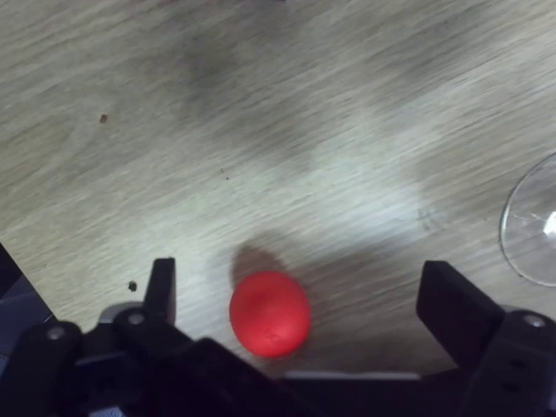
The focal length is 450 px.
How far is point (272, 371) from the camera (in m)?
0.262
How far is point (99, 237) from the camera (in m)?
0.233
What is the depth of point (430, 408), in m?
0.087
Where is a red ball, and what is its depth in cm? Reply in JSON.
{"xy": [270, 313], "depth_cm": 20.6}
